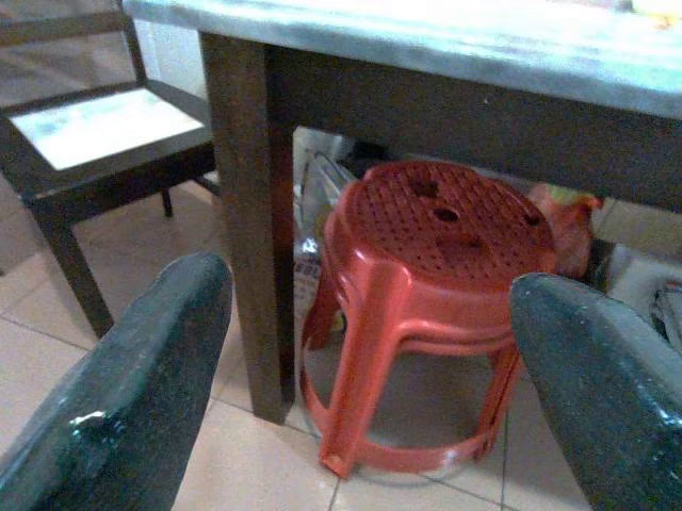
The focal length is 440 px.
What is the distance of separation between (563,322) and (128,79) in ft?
4.229

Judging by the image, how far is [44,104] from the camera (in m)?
0.842

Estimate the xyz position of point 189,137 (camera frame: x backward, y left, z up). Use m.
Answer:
(-0.782, 0.288, 0.209)

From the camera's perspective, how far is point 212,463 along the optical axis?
30.27 inches

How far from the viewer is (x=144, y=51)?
1.217m

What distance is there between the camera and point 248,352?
26.87 inches

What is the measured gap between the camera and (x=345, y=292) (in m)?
0.559

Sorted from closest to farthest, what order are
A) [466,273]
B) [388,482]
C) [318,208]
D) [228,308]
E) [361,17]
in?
1. [228,308]
2. [361,17]
3. [466,273]
4. [388,482]
5. [318,208]

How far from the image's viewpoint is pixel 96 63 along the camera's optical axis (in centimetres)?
110.2

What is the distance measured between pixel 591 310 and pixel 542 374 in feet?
0.060

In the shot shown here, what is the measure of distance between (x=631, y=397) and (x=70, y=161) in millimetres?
820

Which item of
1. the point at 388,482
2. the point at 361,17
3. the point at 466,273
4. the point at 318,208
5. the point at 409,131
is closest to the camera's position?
the point at 361,17

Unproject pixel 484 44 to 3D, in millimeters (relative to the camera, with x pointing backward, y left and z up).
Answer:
(-266, -83, 129)

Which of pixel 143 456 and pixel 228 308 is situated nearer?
pixel 143 456

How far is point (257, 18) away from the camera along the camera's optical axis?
298mm

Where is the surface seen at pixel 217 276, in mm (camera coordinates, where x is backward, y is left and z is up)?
(-91, 27, -5)

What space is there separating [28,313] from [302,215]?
2.148ft

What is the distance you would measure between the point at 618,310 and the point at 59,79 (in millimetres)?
1284

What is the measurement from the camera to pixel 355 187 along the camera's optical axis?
2.031 ft

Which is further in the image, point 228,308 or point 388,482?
point 388,482

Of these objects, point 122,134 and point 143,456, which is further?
point 122,134

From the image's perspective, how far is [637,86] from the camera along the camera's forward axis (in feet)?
0.820

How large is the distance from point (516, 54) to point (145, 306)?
0.266 meters
